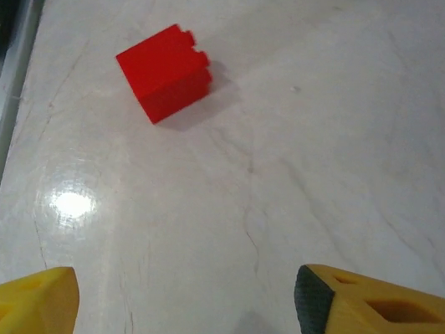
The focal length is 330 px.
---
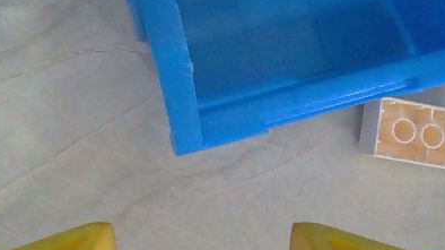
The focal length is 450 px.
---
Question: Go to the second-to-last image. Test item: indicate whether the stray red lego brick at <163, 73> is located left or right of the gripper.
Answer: Left.

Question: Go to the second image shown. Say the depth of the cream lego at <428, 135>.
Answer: 23.3 cm.

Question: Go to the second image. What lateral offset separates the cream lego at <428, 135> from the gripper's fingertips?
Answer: Right by 12.1 cm.

